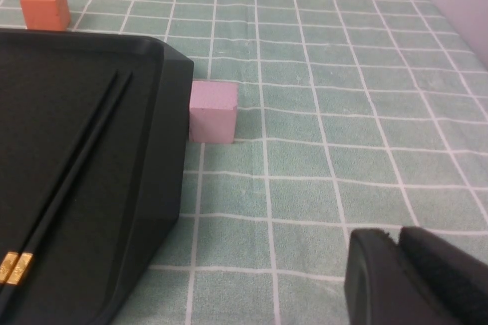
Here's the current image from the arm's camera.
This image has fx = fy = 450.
* **camera-to-pale pink cube distance:** 13.1 inches
* **the pale pink cube - width:** 1.4 inches
